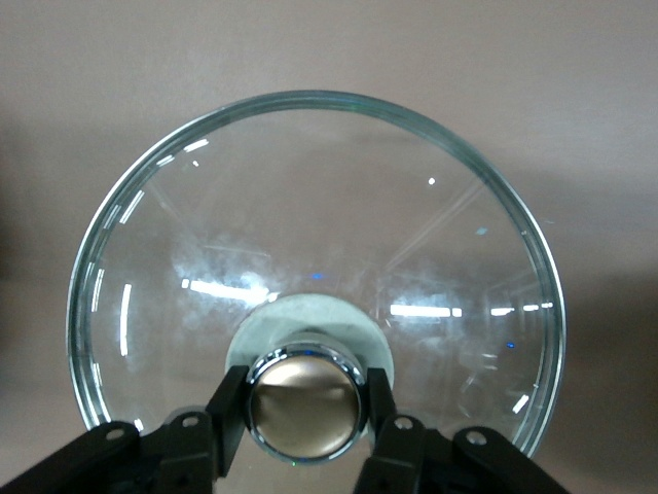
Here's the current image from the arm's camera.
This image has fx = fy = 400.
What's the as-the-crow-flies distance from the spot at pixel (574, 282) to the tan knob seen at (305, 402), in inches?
11.9 inches
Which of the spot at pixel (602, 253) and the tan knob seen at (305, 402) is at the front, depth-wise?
the tan knob seen at (305, 402)
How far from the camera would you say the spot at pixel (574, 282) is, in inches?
13.4 inches
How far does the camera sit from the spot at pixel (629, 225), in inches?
12.8 inches
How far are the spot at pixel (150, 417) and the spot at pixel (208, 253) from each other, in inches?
3.8 inches
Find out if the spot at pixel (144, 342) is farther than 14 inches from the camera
no
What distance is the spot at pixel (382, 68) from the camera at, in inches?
12.3 inches
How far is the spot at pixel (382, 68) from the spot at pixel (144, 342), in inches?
10.2 inches
